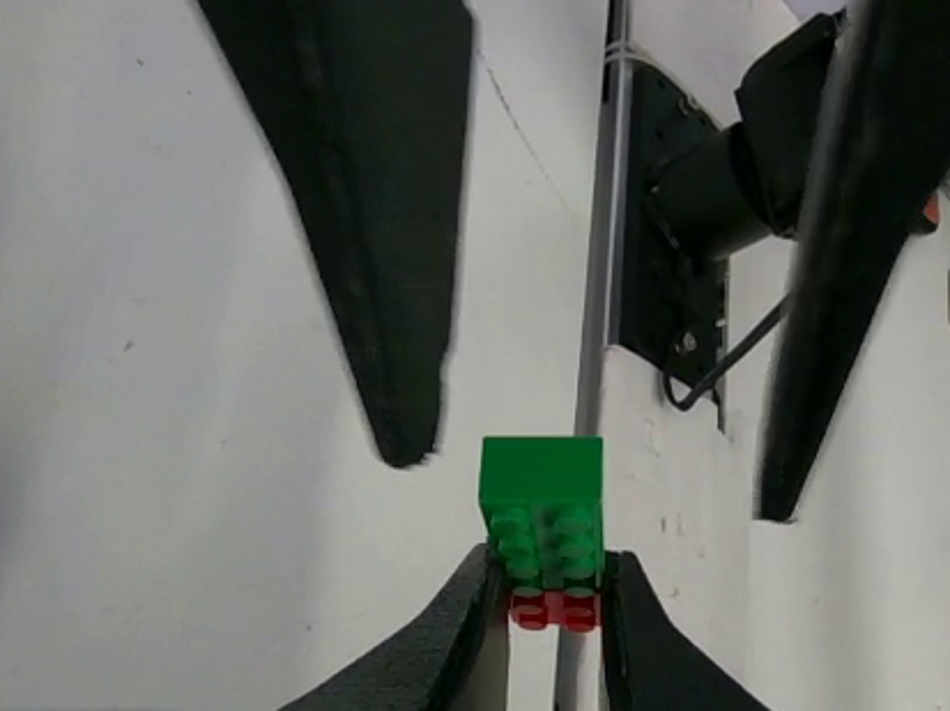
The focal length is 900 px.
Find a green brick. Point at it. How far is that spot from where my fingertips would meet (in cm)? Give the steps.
Where the fingertips would meet: at (556, 566), depth: about 14.9 cm
Green brick: at (537, 482), depth: about 11.1 cm
Ahead = object depth - fingertip depth = 11.1 - 14.9 = -3.8 cm
Right of the fingertips: about -0.1 cm
Down from the fingertips: about -1.5 cm
Distance = sqrt(ahead^2 + right^2 + down^2) = sqrt((-3.8)^2 + (-0.1)^2 + (-1.5)^2) = 4.1 cm
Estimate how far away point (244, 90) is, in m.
0.085
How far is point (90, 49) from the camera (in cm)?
29.8
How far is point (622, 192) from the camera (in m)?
0.486
